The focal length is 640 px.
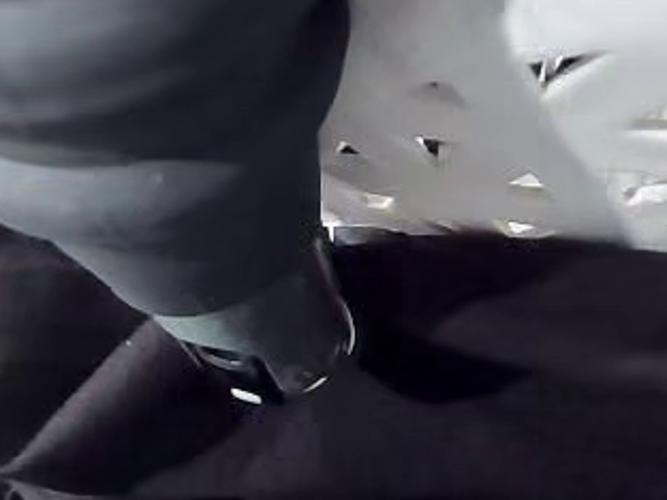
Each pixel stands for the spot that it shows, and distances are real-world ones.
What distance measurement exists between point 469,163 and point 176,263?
1.62 inches

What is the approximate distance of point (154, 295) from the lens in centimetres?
7.4

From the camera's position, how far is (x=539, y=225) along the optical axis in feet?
0.310

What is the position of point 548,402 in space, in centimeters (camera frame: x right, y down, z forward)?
(3.0, 2.1, 8.9)

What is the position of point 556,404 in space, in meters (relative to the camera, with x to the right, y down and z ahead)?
(0.031, 0.022, 0.089)

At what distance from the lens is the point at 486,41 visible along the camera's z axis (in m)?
0.067

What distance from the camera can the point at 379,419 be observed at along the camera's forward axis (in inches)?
3.81

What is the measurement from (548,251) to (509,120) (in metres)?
0.028

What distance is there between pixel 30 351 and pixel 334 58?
0.089 meters

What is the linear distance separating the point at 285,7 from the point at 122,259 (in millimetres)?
31

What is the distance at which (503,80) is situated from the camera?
7.1 cm

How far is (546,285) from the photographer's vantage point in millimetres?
93

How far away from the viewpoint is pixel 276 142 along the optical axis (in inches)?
2.50

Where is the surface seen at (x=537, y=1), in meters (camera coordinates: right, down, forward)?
(0.020, -0.024, 0.061)

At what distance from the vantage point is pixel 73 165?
5.9cm

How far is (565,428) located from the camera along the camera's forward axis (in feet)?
0.289

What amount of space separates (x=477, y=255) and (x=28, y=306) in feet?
0.276

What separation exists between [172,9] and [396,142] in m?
0.045
